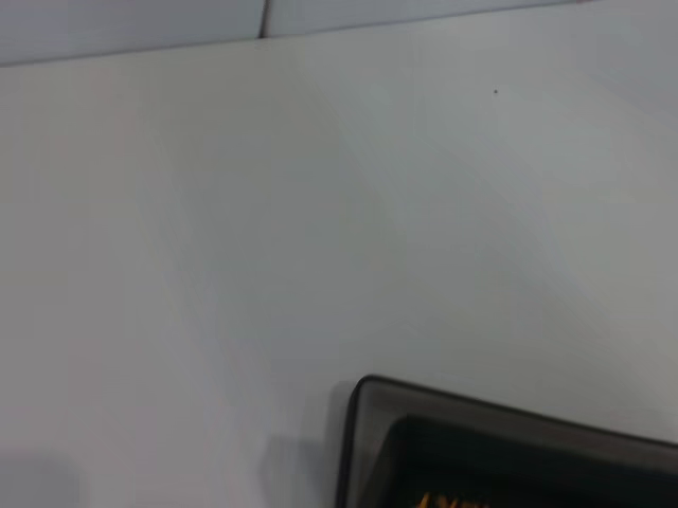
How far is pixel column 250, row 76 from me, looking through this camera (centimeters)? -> 35.9 centimeters.
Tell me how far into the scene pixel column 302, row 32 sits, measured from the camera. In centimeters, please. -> 38.3 centimeters.
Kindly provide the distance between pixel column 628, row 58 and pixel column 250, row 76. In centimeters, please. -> 27.0 centimeters.
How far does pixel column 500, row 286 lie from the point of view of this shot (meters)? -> 0.321 meters.
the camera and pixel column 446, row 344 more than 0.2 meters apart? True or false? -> True.
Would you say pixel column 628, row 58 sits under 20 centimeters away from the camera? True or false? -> False.
